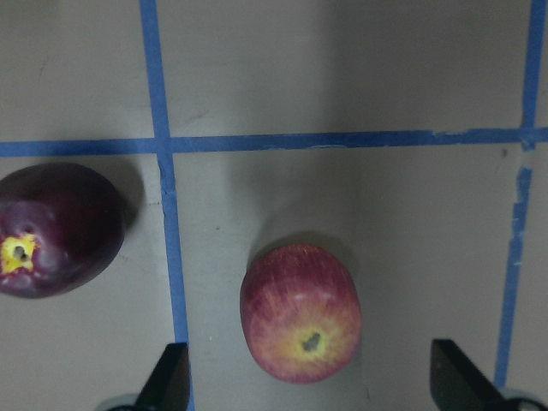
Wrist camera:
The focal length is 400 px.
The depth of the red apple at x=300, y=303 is 218 mm.
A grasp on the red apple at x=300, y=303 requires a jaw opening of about 68 mm.
